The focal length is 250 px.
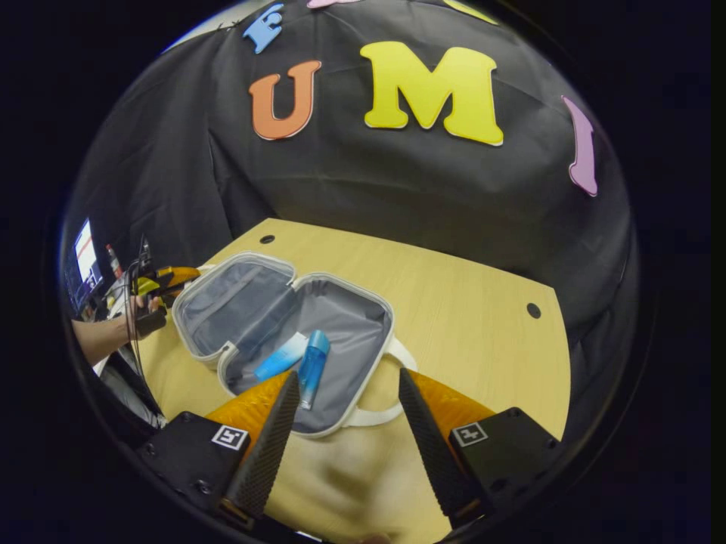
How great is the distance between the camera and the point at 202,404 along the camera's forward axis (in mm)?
308

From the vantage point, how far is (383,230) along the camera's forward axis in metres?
0.79

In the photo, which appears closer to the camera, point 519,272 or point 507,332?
point 507,332

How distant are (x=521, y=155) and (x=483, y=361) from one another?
1.882 feet

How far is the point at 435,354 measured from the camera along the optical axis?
0.43 m

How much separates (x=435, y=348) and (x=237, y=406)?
0.41m

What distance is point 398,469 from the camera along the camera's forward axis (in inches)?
9.89

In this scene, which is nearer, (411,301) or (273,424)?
(273,424)

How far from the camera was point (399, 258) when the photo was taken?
26.85 inches

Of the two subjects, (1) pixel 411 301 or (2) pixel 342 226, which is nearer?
(1) pixel 411 301

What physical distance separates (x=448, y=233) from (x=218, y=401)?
753 millimetres

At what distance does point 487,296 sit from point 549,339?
20.3 cm

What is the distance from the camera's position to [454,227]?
69.9 centimetres

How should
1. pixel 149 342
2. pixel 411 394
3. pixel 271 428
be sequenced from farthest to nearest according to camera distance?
pixel 149 342 > pixel 411 394 > pixel 271 428

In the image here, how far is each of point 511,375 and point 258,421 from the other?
470 mm

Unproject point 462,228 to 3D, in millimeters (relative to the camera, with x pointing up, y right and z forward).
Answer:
(151, 296, 691)

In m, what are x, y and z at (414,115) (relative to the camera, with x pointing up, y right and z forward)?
(0.472, 0.144, 0.524)

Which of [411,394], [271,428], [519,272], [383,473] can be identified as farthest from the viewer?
[519,272]

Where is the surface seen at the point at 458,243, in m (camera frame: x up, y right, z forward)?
(0.104, 0.296, 0.727)

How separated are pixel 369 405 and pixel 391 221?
0.60 meters

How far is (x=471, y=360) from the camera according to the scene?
416 mm

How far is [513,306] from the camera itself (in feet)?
1.72

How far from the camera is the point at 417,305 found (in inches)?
21.13
